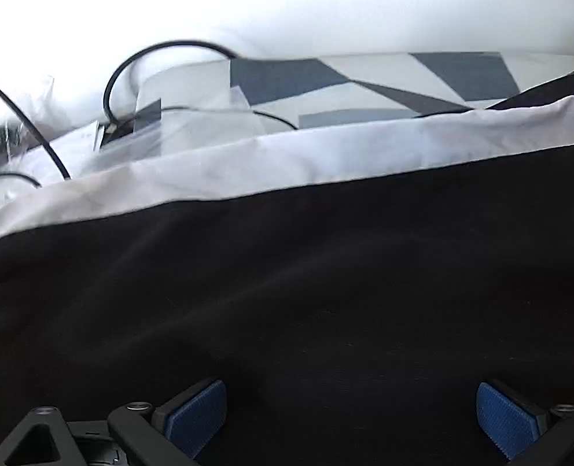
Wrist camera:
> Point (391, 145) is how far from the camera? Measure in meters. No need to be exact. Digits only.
0.24
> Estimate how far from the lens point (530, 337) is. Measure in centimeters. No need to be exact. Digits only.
16
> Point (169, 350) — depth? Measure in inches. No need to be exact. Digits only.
7
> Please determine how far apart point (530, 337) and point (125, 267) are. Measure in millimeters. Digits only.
188
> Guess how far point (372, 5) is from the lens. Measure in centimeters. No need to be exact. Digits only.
38
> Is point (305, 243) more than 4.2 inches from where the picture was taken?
yes
